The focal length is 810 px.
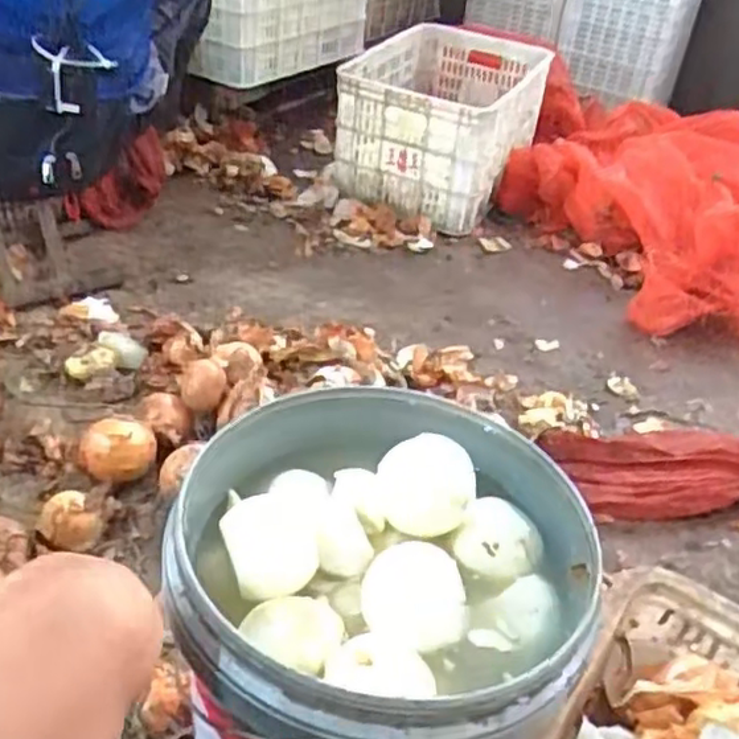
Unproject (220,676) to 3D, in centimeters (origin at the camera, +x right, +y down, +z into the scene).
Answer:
(-9.2, 18.9, 50.5)

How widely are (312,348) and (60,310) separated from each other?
42.9 cm

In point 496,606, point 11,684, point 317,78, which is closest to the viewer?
point 11,684

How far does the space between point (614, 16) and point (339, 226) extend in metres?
1.029

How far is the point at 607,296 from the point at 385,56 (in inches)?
30.05

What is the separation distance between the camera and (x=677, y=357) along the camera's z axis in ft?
4.645

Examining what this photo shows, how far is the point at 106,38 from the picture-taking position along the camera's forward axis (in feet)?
3.832

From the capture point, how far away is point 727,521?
1.106 m

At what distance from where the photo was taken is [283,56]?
1854mm

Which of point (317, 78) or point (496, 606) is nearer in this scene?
point (496, 606)

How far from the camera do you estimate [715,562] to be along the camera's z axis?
103.5 cm

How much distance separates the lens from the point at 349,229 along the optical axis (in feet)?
5.369

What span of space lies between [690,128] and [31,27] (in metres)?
1.286

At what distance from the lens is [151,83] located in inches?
50.31

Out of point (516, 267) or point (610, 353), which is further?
point (516, 267)

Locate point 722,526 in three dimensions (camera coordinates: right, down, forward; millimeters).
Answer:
(480, 214, 1103)

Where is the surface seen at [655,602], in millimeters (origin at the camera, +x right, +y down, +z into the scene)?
(245, 199, 695)

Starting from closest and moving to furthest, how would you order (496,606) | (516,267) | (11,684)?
(11,684), (496,606), (516,267)

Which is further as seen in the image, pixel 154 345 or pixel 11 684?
pixel 154 345

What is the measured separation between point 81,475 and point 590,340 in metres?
0.866

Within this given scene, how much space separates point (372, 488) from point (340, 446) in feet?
0.312

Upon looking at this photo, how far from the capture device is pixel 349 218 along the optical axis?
1.687 metres

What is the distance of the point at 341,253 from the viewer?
161.8 cm
